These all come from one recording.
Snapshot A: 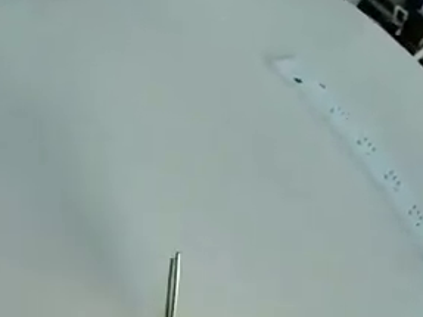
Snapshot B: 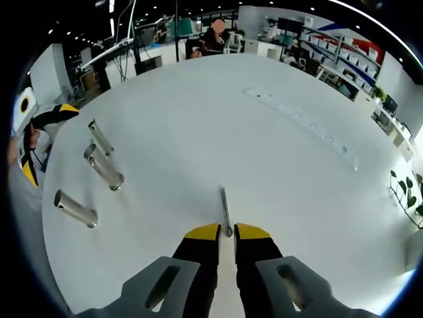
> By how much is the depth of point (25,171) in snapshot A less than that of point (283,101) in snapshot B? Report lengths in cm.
12.5
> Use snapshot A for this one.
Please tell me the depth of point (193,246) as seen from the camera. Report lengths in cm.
16.9
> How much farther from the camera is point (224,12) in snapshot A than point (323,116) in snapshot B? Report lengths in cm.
11.2
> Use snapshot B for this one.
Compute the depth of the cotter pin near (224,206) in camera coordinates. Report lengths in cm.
14.1
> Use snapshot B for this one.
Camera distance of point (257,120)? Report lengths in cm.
23.1
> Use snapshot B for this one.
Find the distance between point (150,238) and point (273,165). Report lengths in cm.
16.8
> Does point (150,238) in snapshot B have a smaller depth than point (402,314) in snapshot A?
Yes
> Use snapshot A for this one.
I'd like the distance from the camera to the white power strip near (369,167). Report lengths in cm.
27.6
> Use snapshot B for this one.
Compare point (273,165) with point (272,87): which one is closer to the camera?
point (273,165)
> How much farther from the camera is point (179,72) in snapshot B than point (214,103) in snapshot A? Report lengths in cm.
14.8
